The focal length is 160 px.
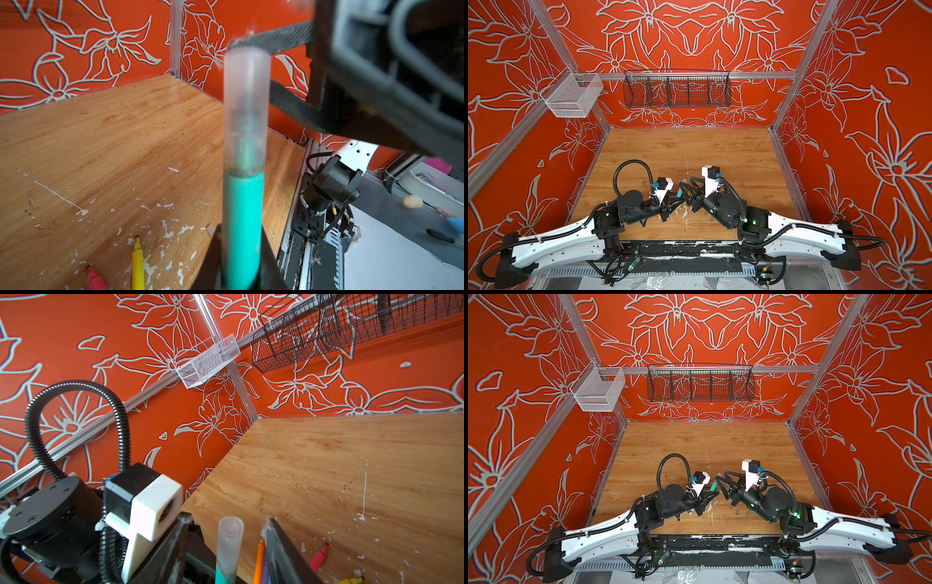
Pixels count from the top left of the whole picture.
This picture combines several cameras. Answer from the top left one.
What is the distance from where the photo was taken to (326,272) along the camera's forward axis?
1.065 ft

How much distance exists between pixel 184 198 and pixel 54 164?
28.1cm

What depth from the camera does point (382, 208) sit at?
19.38 inches

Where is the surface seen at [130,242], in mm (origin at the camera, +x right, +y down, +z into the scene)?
(-182, 167, 282)

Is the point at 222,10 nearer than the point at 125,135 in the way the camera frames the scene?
No

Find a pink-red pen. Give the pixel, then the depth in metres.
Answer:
(96, 279), 0.233 metres

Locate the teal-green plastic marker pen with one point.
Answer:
(243,213)

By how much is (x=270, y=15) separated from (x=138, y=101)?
1.762 feet

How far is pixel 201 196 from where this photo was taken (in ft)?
1.23

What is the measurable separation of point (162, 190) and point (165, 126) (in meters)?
0.22

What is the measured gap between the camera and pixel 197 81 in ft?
2.70

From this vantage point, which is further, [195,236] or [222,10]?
[222,10]

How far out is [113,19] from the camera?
53.4cm

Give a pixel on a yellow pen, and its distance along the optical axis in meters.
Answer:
(137, 261), 0.257 meters

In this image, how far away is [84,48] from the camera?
1.654 feet

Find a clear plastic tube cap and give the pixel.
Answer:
(247, 100)

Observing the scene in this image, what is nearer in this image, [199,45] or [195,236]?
[195,236]

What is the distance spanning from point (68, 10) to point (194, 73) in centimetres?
44.8

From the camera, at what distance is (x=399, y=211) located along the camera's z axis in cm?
50.1

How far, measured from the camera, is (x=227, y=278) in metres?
0.06

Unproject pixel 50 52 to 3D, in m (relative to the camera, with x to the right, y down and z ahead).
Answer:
(-0.511, -0.222, 0.447)
